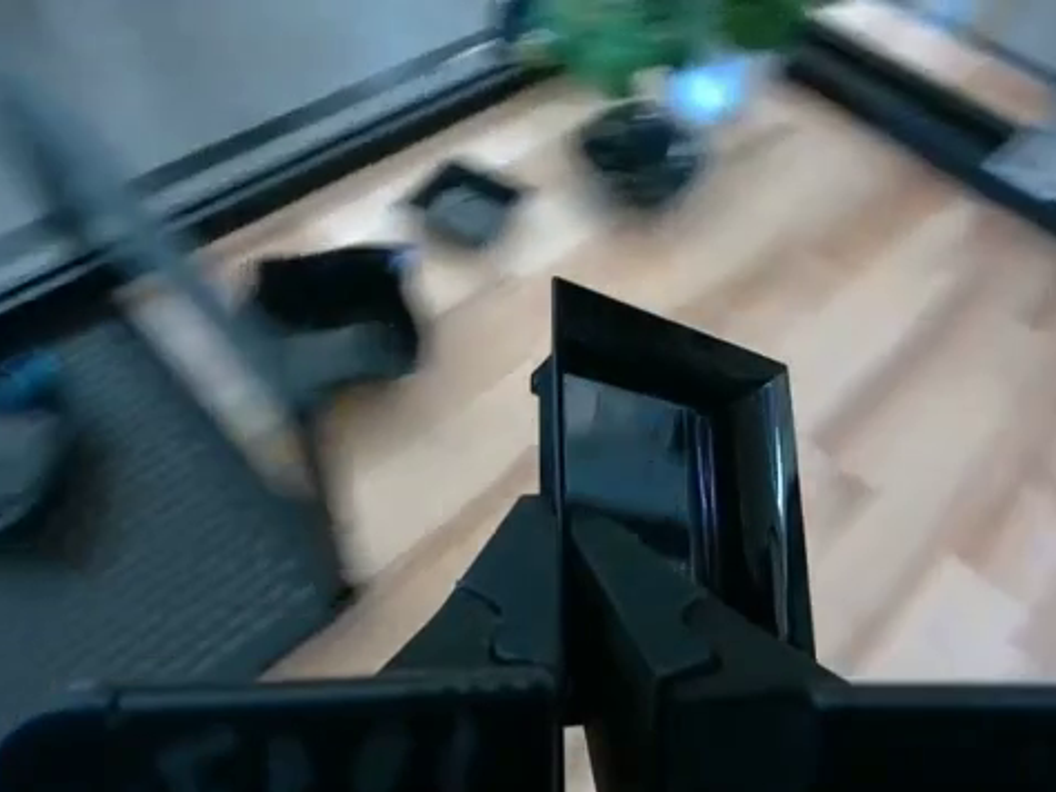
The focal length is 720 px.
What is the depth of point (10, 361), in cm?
36.3
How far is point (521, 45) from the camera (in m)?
0.54
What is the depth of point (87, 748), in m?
0.04
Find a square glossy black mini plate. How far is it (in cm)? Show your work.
Pixel: (463, 201)
Endpoints: (423, 184), (505, 225)
Size in pixels = sqrt((505 - 423)^2 + (225 - 184)^2) = 92 px
True size ≈ 5.9 cm
Depth = focal length * true size / size in pixels = 720 * 5.9 / 92 = 46.2 cm
